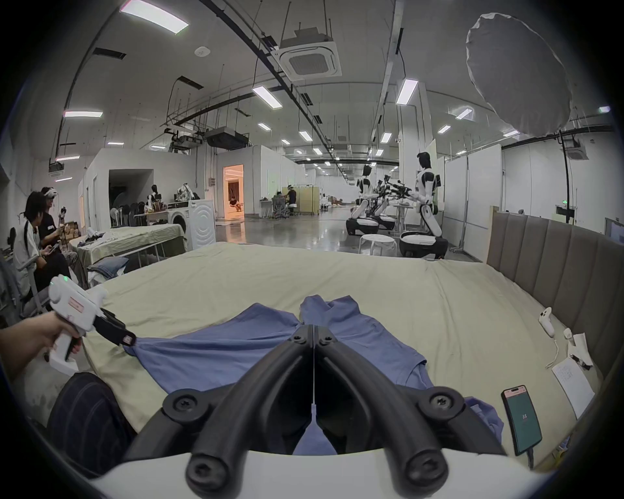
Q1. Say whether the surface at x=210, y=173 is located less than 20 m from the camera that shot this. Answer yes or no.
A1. Yes

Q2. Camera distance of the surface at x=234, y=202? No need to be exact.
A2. The camera depth at the surface at x=234, y=202 is 7.9 m.

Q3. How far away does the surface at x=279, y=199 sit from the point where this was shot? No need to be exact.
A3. The range from the camera to the surface at x=279, y=199 is 7.0 m.

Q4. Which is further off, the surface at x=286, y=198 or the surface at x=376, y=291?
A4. Of the surface at x=286, y=198 and the surface at x=376, y=291, the more distant from the viewpoint is the surface at x=286, y=198.

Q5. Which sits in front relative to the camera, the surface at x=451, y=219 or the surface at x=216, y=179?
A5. Out of the surface at x=451, y=219 and the surface at x=216, y=179, closest to the camera is the surface at x=451, y=219.

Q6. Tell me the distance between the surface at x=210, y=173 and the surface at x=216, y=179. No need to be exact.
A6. The 3D distance between the surface at x=210, y=173 and the surface at x=216, y=179 comes to 0.5 m.

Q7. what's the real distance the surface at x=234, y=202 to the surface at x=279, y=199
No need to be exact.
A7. The surface at x=279, y=199 lies at a distance from the surface at x=234, y=202 of about 2.5 m.

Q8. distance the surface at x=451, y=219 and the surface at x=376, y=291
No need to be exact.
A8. A string stretched from the surface at x=451, y=219 to the surface at x=376, y=291 would measure 3.7 m.

